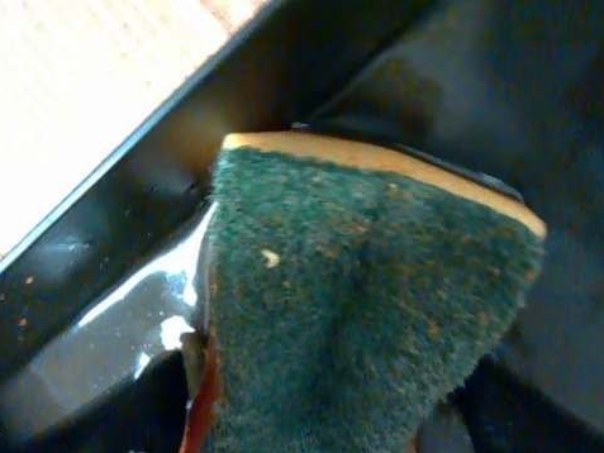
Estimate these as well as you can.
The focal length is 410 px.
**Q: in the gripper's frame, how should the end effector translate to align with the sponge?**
9 mm to the right, 38 mm up

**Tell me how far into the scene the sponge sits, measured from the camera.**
65 mm

